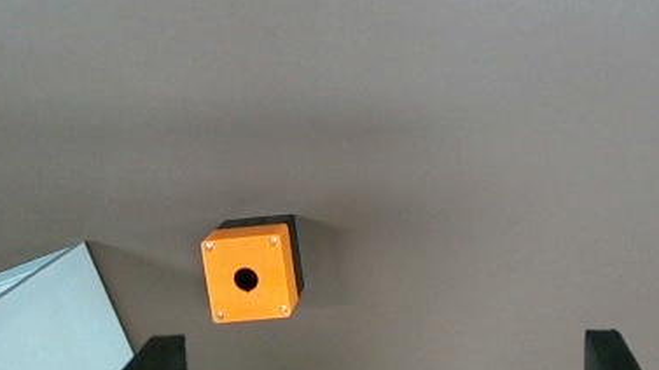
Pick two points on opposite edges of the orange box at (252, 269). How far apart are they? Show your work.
Real span ~ 8.2 cm
Endpoints: (205, 275), (299, 264)
Span in pixels = sqrt((299 - 205)**2 + (275 - 264)**2) = 95 px
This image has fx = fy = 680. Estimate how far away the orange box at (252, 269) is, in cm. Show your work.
Depth = focal length * real span / span in pixels = 680 * 8.2 / 95 = 58.7 cm
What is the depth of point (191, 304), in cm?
66.7
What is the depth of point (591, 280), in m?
0.659
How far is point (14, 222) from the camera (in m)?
0.657
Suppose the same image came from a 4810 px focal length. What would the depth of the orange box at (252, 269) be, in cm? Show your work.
Depth = focal length * real span / span in pixels = 4810 * 8.2 / 95 = 415.2 cm
